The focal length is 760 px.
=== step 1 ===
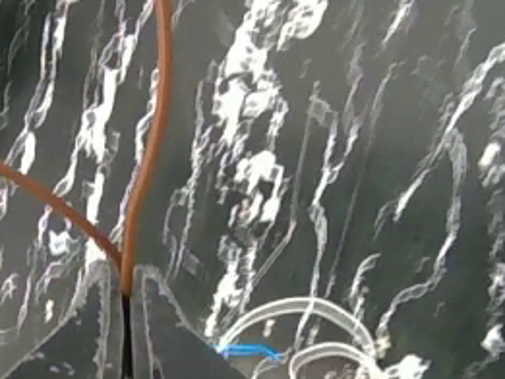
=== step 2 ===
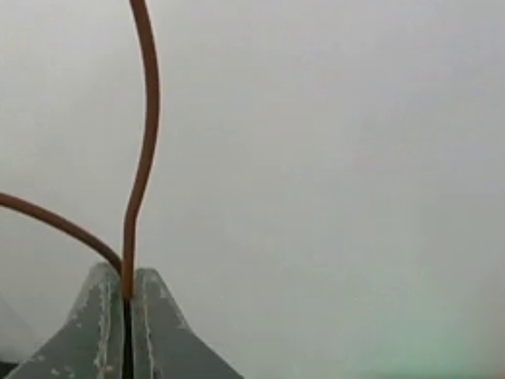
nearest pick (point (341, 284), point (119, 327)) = Point (119, 327)
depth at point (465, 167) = 59.2cm
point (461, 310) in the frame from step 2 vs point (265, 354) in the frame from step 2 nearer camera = Point (461, 310) in the frame from step 2
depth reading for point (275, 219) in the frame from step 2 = 66.8cm
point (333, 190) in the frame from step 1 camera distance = 47.8cm
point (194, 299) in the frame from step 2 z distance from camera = 76.7cm
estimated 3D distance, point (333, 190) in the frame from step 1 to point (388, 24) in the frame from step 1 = 11.5cm
